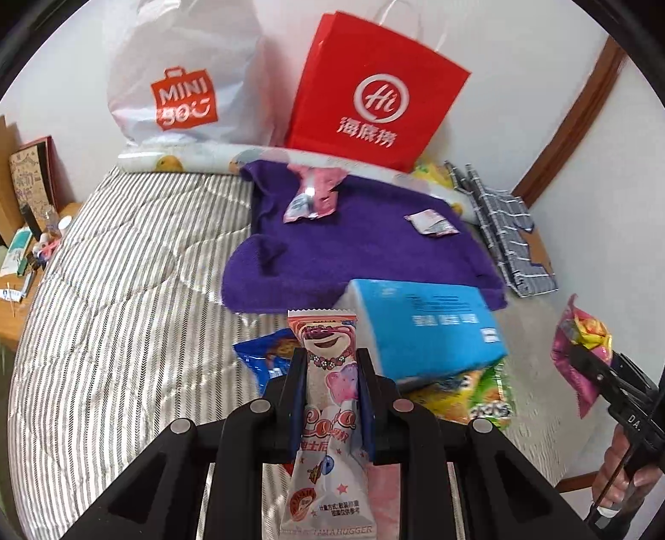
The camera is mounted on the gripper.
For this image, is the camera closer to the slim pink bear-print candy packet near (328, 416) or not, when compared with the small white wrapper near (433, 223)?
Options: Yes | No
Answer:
Yes
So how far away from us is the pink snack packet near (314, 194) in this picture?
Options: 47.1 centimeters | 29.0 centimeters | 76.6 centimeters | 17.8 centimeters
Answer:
29.0 centimeters
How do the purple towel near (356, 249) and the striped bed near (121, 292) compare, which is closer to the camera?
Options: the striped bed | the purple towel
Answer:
the striped bed
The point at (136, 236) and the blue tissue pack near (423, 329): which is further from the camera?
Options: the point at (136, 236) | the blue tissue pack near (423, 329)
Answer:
the point at (136, 236)
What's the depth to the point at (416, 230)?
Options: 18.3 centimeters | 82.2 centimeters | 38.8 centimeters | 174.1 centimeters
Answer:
38.8 centimeters
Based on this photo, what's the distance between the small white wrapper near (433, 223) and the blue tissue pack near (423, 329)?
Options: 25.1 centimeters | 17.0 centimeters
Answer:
25.1 centimeters
